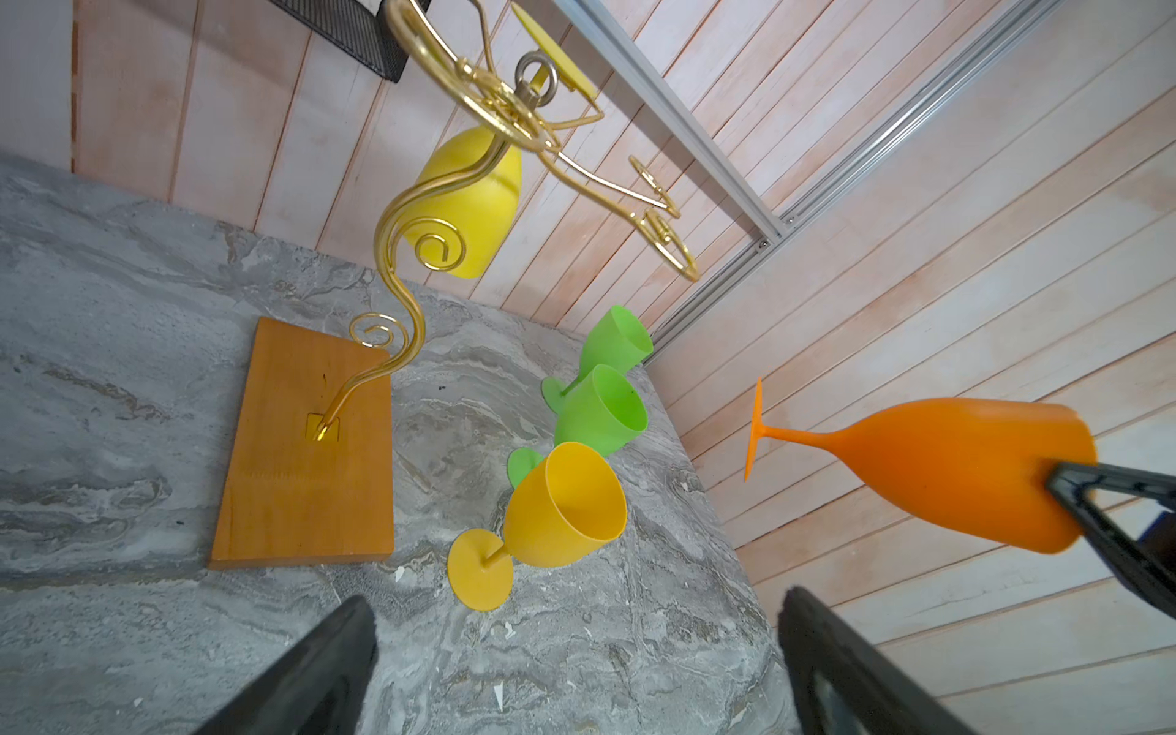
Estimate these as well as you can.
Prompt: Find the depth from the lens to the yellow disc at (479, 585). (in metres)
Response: 0.392

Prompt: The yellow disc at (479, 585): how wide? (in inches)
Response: 2.6

